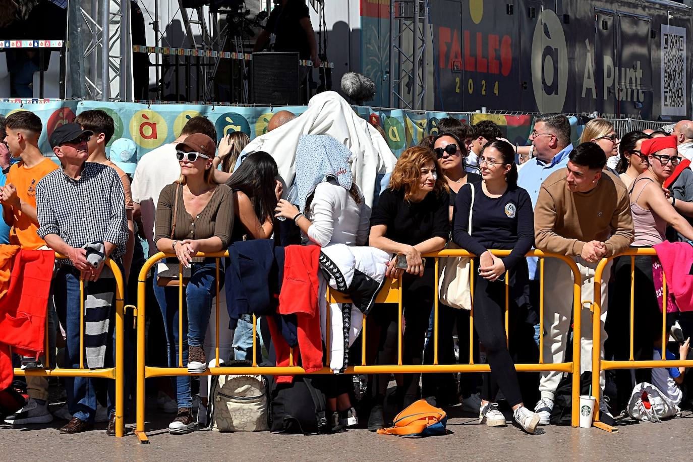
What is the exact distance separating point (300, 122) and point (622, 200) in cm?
312

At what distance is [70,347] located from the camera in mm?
11953

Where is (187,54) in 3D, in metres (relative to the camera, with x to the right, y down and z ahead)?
(-2.15, -2.39, 25.64)

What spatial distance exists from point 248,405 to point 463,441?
4.60ft

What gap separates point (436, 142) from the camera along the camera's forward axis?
13.5 metres

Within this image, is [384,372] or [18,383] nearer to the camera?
[384,372]

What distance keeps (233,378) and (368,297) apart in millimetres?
997

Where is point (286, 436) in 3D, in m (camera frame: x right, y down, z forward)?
(-0.37, 1.27, 11.73)

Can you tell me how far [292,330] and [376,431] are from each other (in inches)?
33.0

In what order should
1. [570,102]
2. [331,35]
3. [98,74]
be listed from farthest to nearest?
[570,102]
[331,35]
[98,74]

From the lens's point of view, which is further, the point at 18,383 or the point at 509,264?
the point at 18,383

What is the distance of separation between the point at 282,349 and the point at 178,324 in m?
0.68

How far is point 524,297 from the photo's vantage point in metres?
12.4

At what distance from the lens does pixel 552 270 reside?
12531 millimetres

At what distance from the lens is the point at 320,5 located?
30906mm

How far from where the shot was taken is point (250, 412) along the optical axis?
1192 cm

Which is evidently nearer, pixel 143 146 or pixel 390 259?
pixel 390 259

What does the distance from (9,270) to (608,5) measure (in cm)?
3232

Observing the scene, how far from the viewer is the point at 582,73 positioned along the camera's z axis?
41.0m

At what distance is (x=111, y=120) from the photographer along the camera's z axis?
43.7 feet

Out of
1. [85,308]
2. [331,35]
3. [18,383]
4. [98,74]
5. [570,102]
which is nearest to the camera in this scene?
[85,308]

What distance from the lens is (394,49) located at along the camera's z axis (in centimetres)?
3067

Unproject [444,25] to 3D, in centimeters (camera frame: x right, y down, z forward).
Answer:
(175, -366, 3375)
